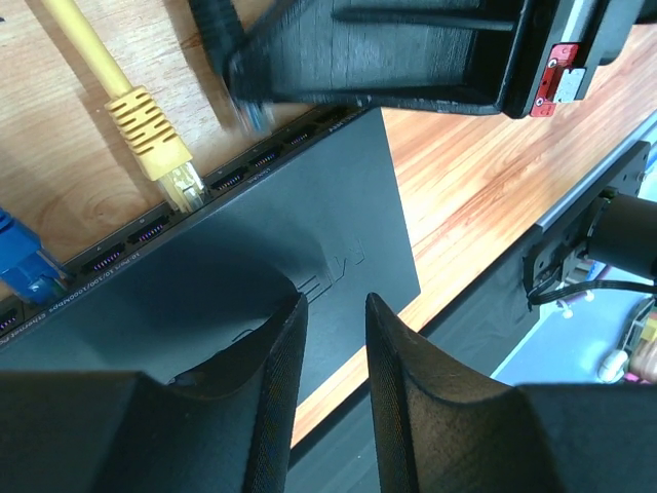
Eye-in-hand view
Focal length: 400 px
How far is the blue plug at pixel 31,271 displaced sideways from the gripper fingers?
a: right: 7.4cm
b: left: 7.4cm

b

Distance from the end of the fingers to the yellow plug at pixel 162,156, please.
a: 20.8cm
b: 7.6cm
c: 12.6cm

b

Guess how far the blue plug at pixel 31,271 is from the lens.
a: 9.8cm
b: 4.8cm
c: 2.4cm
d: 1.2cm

a

